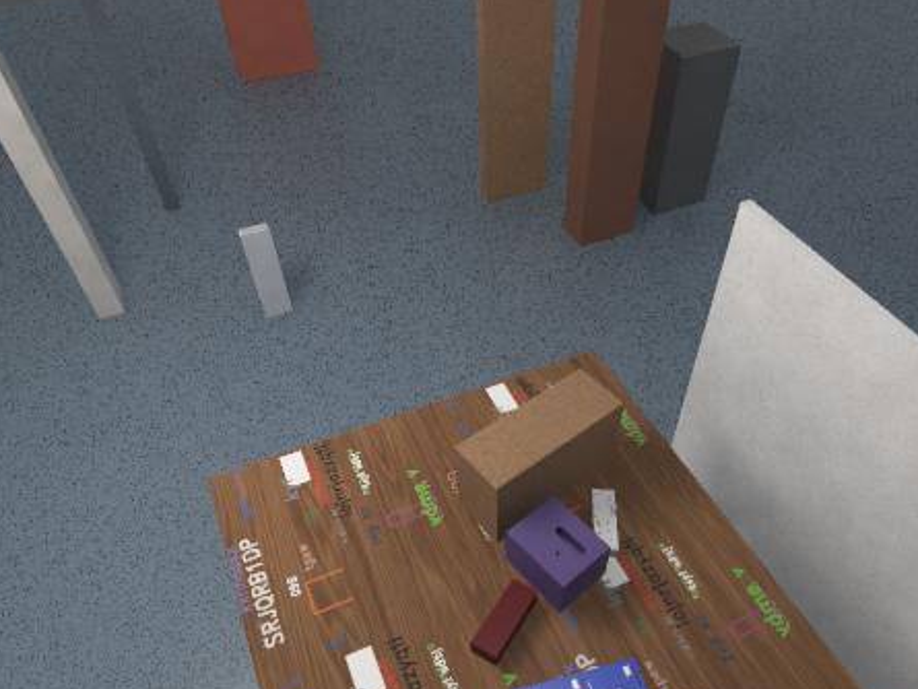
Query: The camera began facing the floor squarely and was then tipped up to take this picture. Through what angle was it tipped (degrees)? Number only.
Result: 47
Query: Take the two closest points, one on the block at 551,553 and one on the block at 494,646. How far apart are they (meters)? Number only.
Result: 0.01
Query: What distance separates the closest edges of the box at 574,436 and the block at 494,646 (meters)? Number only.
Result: 0.07
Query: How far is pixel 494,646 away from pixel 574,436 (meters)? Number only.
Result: 0.28
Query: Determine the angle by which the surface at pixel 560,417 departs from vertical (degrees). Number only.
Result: 90
